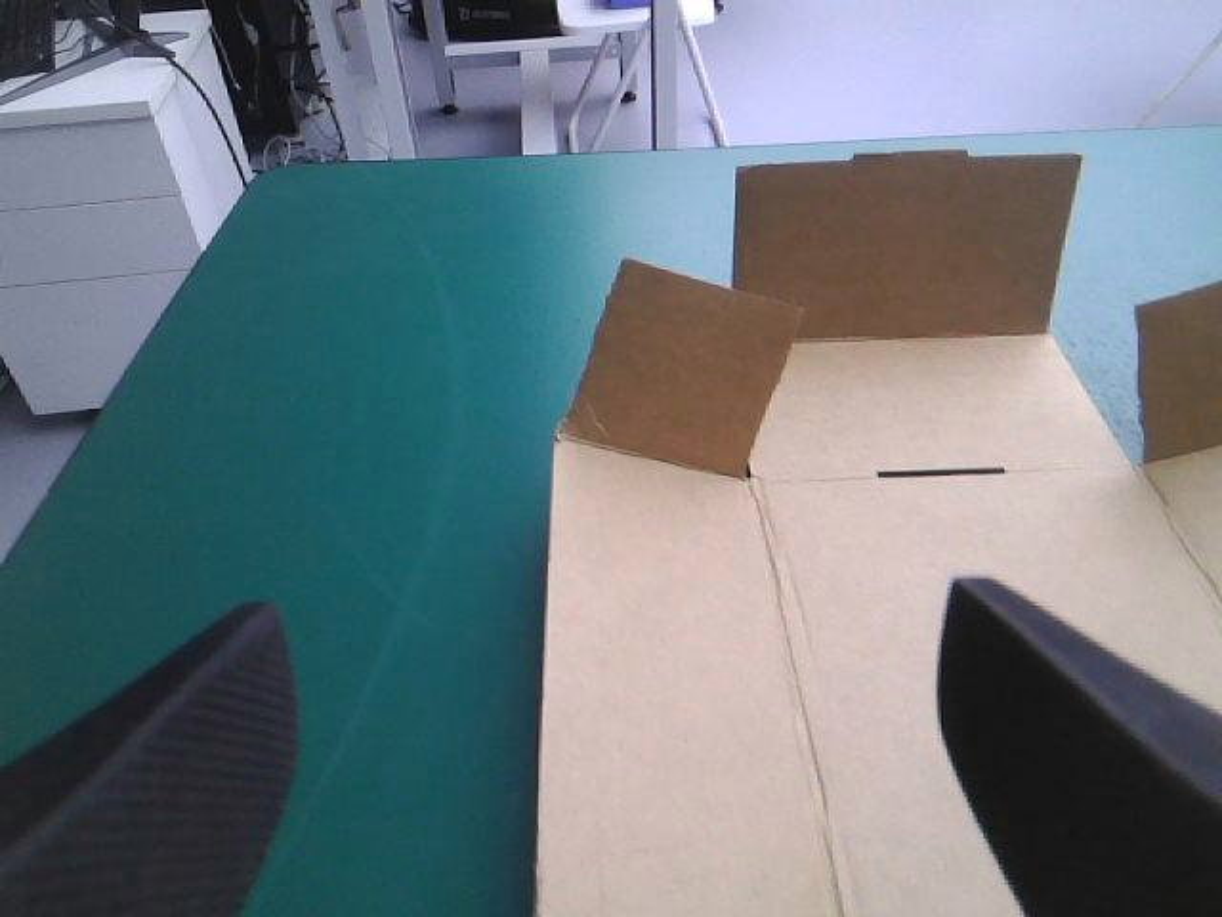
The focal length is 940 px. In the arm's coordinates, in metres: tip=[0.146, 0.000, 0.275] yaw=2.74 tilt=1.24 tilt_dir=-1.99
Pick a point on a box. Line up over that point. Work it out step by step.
Box: pixel (812, 444)
Going straight down, the gripper lands: below the image
Offset right in the image ≈ 0.115 m
Offset up in the image ≈ 0.279 m
Image right, in the arm's axes = (cos(yaw), sin(yaw)) = (cos(2.74), sin(2.74)) = (-0.920, 0.391)
Image up, in the arm's axes = (-sin(yaw), cos(yaw)) = (-0.391, -0.920)
Move = offset right · image right + offset up · image up = 0.115 · (-0.920, 0.391) + 0.279 · (-0.391, -0.920) = (-0.215, -0.212) m
Goal = tip + move = (0.146, 0.000) + (-0.215, -0.212) = (-0.069, -0.212) m
Distance to move = √((-0.215)² + (-0.212)²) = 0.302 m
Lined up before moving (within 0.02 m)? 0.302 ≥ 0.02, so no
